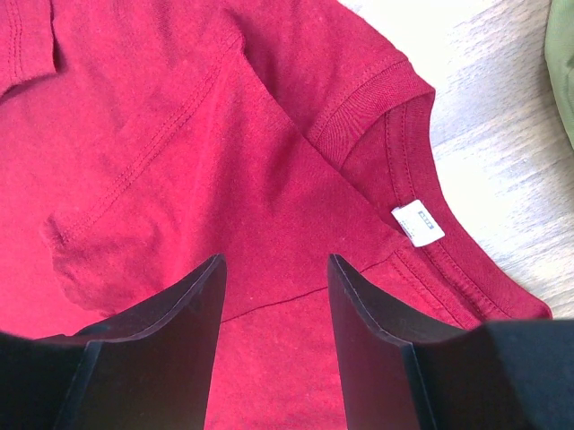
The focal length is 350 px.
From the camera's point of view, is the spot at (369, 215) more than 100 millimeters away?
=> Yes.
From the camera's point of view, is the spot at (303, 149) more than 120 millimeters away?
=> Yes.
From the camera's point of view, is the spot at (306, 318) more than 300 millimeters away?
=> No.
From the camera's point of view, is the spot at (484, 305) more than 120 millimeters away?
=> Yes.
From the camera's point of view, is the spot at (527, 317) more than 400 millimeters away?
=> No.
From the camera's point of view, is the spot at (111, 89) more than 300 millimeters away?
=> No.
